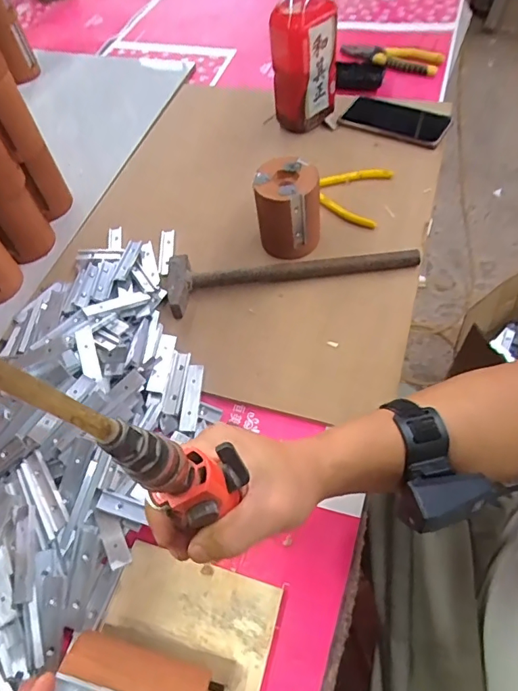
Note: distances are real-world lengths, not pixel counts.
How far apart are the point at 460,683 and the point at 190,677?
23.0cm

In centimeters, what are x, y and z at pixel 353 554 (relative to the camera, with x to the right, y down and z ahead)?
(8.6, 18.9, 43.1)

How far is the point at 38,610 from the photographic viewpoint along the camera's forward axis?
0.40 meters

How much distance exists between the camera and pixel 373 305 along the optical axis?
570mm

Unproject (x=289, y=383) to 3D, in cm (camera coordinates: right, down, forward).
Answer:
(3.3, 4.2, 51.8)

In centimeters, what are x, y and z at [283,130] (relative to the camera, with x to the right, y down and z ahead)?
(3.8, -33.7, 74.7)

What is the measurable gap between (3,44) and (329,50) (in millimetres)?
593

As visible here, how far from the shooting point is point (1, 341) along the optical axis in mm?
579

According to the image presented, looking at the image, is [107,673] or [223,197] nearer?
[107,673]

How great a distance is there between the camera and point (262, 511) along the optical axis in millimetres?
298

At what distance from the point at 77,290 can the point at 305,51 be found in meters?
0.44

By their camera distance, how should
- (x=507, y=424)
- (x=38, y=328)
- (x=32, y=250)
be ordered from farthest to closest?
(x=32, y=250), (x=38, y=328), (x=507, y=424)

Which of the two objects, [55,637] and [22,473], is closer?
[55,637]

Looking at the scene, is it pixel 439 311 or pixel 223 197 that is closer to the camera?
pixel 223 197

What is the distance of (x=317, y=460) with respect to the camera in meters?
0.35

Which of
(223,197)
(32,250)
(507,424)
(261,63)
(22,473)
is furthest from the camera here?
(261,63)

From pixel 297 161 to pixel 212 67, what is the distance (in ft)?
1.44

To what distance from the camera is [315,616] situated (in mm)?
407

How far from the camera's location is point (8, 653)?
393mm

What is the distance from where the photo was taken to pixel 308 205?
1.810 ft

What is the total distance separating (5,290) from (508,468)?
0.59 meters

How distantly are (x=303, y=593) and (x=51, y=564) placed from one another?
22.5cm

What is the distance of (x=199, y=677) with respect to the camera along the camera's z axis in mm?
348
